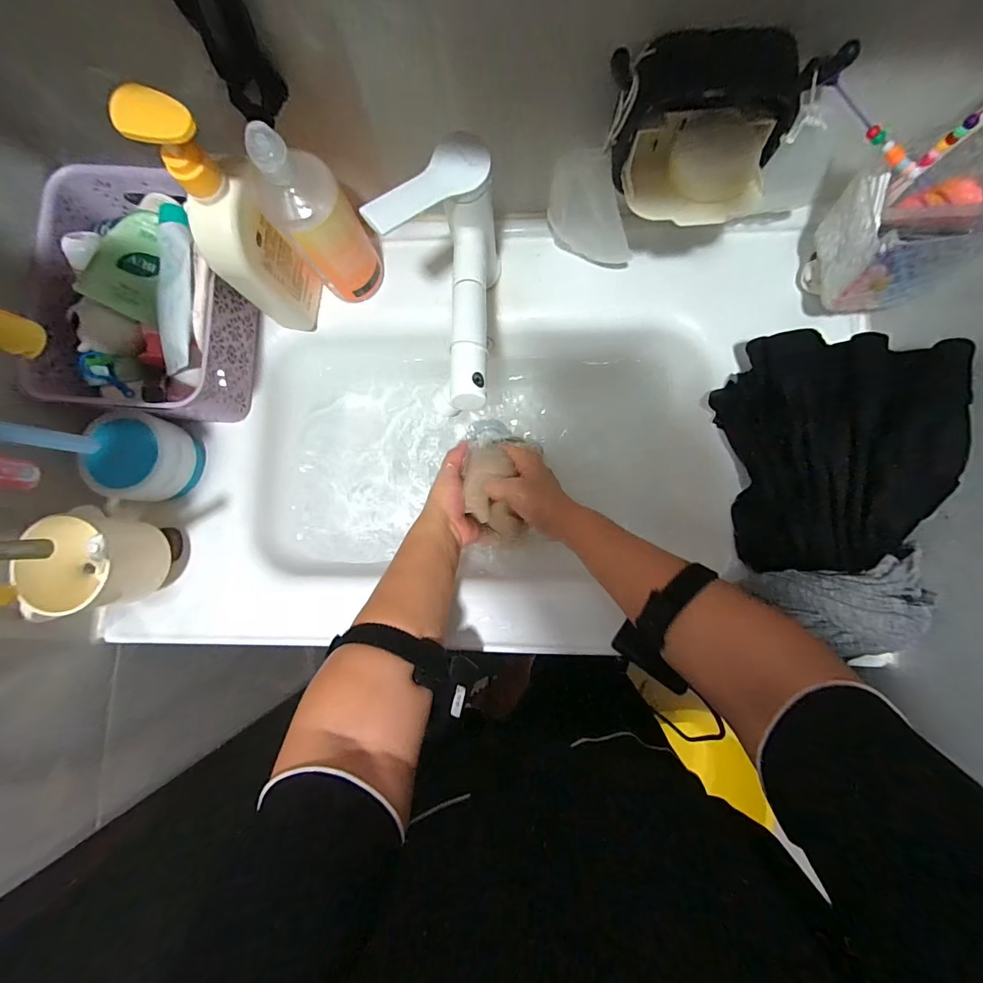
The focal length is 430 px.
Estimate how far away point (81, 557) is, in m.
0.37
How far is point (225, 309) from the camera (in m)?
0.40
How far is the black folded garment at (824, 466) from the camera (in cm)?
39.7
